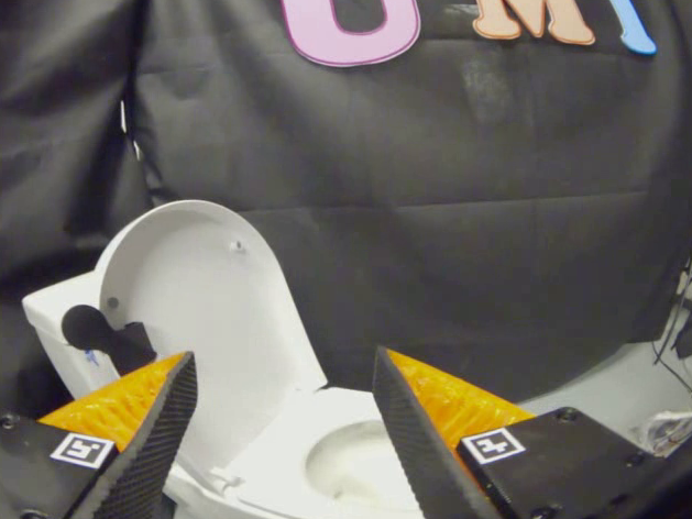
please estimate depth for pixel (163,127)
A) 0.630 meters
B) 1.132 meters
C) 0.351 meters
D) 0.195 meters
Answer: A)
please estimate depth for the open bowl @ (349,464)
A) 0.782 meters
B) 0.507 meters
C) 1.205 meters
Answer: B)
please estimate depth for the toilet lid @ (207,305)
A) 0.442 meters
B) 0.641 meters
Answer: A)
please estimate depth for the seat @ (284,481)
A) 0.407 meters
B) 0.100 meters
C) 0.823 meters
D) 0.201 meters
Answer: A)
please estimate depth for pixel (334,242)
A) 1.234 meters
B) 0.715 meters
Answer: B)
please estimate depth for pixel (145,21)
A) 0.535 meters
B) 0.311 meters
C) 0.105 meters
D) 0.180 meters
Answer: A)
